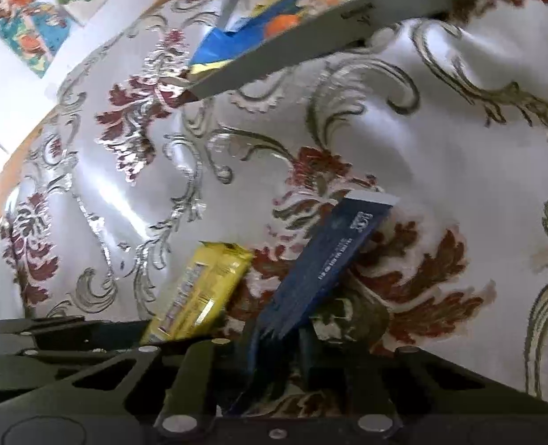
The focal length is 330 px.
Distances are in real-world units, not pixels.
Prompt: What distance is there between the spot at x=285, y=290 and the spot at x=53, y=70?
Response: 86.4 cm

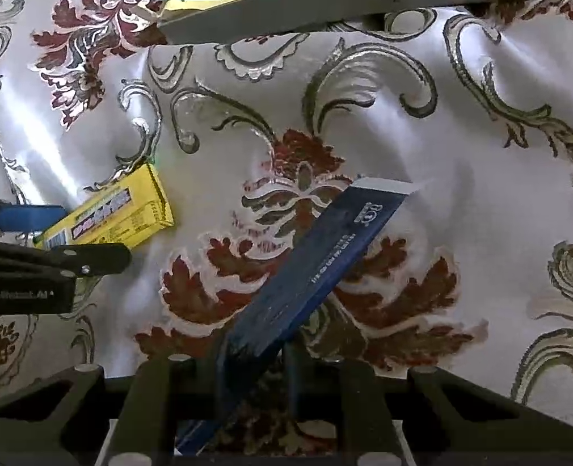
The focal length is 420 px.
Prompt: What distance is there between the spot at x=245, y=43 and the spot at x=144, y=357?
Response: 17.1 cm

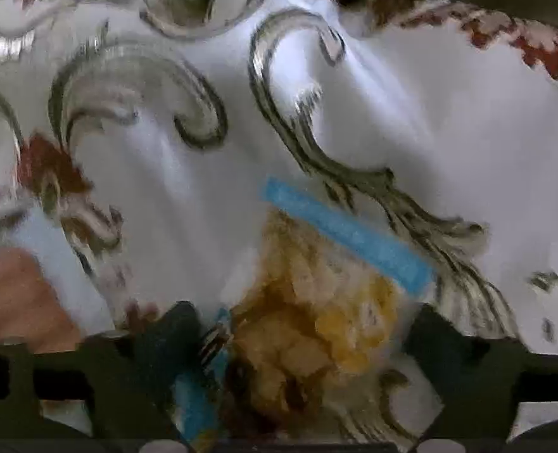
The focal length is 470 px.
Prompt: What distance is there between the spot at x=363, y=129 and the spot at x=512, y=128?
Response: 5.0 cm

